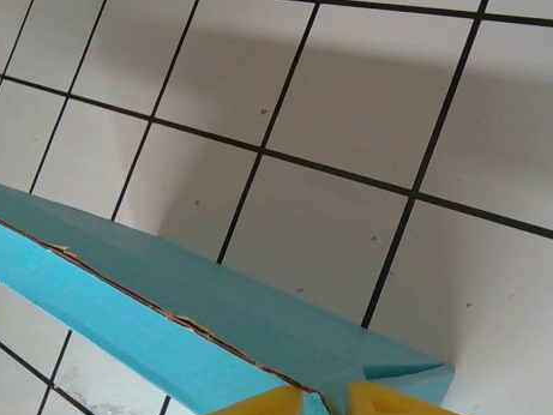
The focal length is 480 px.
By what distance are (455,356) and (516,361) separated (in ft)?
0.087

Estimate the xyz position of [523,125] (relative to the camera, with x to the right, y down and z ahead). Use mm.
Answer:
(119, -40, 221)

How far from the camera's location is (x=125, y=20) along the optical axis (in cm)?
38.6

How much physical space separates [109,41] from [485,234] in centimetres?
32.1

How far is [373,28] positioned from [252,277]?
16.0 centimetres

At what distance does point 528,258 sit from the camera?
0.679 ft

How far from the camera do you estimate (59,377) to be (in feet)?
1.102

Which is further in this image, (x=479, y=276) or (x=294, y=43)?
(x=294, y=43)

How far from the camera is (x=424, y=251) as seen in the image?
0.759ft

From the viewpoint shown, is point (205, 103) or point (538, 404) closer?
point (538, 404)

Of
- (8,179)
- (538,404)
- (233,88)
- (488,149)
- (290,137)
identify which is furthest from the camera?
(8,179)

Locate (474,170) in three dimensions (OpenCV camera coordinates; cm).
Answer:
(9.8, -1.8, 22.8)

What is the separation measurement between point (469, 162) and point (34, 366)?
0.328 meters

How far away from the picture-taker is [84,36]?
1.338ft

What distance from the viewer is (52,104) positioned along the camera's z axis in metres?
0.409

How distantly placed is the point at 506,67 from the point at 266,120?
0.138 metres

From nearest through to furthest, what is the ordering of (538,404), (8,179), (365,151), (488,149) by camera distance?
(538,404)
(488,149)
(365,151)
(8,179)

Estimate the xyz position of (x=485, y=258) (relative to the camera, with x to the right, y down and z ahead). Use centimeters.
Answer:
(9.9, 2.4, 21.6)

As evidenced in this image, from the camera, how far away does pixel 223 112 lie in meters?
0.316

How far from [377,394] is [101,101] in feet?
1.161

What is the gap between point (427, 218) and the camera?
234 millimetres

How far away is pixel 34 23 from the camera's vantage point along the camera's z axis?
1.472 ft
